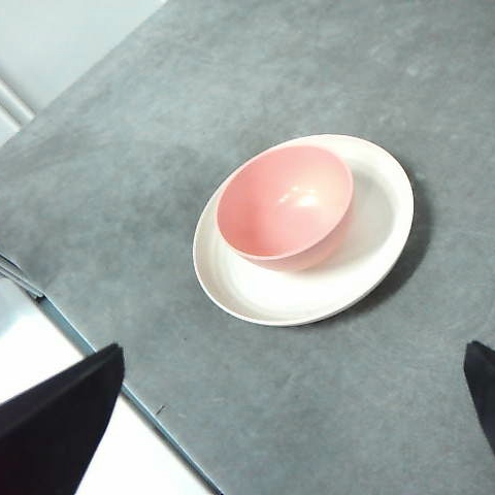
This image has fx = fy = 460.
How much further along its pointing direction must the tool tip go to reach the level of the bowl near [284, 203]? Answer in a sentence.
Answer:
Measured along the approach axis, the fingertips are short of the bowl by 316 millimeters.
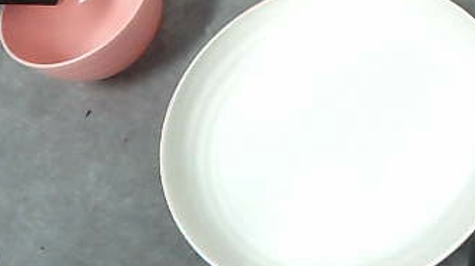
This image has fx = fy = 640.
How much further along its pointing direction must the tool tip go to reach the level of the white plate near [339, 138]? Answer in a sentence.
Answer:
Measured along the approach axis, the fingertips are short of the white plate by 241 millimeters.
